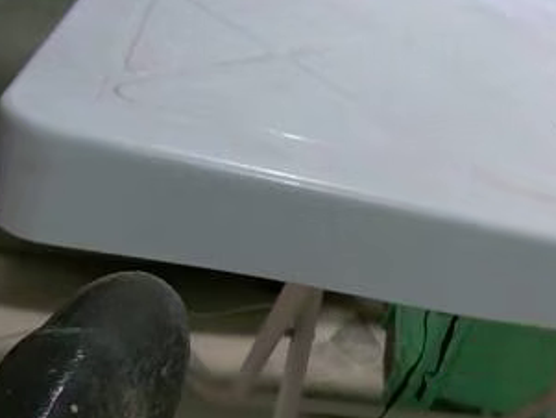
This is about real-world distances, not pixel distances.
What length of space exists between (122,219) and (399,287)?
10.0 centimetres

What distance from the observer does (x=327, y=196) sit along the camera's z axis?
0.860 ft

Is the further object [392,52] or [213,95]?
[392,52]

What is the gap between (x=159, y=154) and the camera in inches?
9.99

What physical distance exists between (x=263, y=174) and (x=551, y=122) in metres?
0.21

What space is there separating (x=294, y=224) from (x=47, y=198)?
8.2 cm

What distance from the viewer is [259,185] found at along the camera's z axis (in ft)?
0.85

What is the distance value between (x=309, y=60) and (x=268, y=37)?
29 millimetres

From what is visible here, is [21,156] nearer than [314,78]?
Yes

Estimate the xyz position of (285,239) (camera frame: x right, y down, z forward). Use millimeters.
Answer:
(3, 11, 264)

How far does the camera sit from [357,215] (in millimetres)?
264

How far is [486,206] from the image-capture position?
28.3 centimetres

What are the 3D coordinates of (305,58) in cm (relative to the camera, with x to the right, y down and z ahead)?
(1.5, -7.7, 39.2)

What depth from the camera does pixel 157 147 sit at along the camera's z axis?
0.26 meters

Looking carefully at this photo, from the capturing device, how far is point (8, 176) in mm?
258

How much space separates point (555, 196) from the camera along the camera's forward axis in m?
0.31

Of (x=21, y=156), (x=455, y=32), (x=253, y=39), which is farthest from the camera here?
(x=455, y=32)

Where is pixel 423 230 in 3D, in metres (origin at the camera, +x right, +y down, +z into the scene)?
(0.053, 0.008, 0.267)

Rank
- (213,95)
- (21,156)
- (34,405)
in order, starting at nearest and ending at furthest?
(34,405), (21,156), (213,95)

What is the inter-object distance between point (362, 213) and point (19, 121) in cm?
11.7

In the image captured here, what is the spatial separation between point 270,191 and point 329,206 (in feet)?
0.07

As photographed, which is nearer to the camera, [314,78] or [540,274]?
[540,274]

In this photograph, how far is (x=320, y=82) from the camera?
1.192 ft
